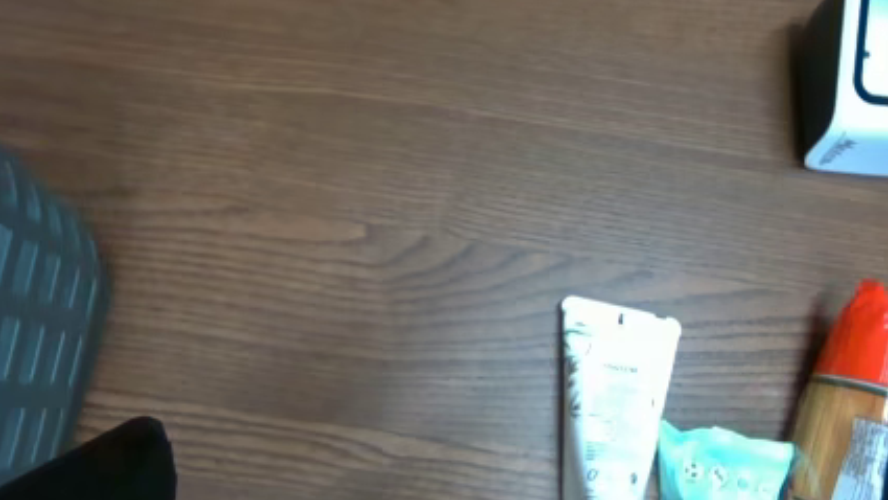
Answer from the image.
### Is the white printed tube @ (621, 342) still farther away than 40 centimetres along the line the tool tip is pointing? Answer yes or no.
No

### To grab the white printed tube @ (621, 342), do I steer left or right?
Right, that's it.

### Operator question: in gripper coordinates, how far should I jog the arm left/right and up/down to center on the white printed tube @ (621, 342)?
Shift 6.3 centimetres right and 17.7 centimetres down.

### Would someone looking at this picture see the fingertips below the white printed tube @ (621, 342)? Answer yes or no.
Yes.

